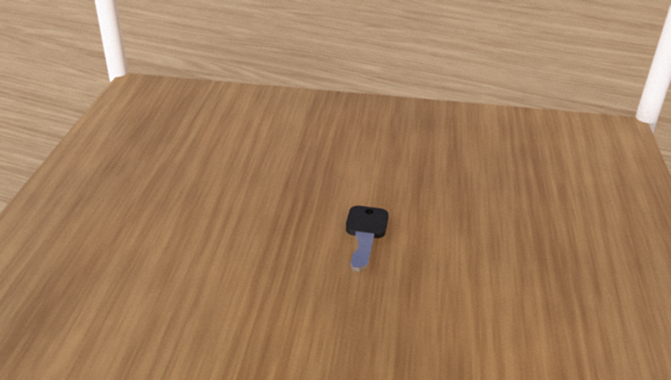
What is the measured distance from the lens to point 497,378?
0.25m

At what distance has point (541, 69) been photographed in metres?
2.85

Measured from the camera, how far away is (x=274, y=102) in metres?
0.41

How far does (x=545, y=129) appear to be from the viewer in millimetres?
390

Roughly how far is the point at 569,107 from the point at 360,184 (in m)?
2.43

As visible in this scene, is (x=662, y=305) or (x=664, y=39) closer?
(x=662, y=305)

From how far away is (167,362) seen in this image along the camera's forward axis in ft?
0.84

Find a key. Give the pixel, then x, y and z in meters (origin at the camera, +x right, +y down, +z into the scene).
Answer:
(365, 232), at (0.013, 0.019, 0.311)

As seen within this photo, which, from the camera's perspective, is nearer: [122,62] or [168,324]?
[168,324]

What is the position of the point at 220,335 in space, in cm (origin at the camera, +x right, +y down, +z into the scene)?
(-4.3, 5.4, 26.5)

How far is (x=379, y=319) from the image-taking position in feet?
0.90

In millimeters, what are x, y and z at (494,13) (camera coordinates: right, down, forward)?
(738, -820, 3293)

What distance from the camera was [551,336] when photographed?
0.27m

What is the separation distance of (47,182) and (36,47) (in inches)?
112.23

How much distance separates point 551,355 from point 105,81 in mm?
2648

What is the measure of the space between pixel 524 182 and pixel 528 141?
39mm

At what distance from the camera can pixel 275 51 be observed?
2920mm

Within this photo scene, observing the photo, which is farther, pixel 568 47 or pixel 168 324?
pixel 568 47
